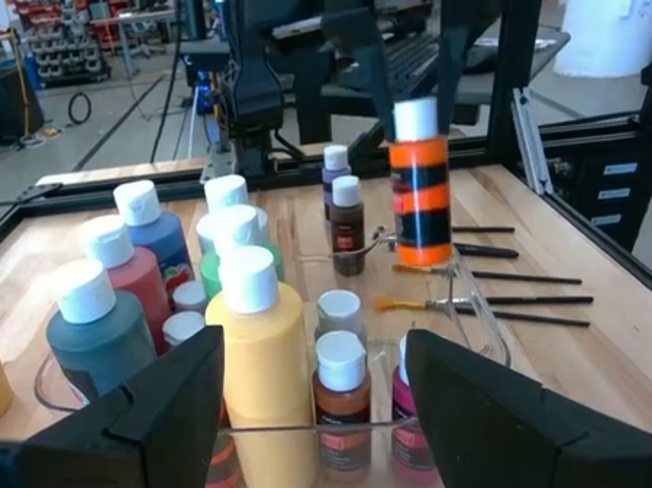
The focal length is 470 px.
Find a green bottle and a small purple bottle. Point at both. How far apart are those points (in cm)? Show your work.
Green bottle: at (235, 222), depth ≈ 25.9 cm
Small purple bottle: at (155, 226), depth ≈ 31.8 cm
Offset across the image ≈ 5.9 cm
Depth offset = 31.8 - 25.9 = 5.9 cm
Distance = √(offset across the image² + depth offset²) = √(5.9² + 5.9²) = 8.3 cm
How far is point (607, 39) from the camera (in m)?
3.311
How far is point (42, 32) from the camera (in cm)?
452.8
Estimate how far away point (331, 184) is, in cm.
54.2
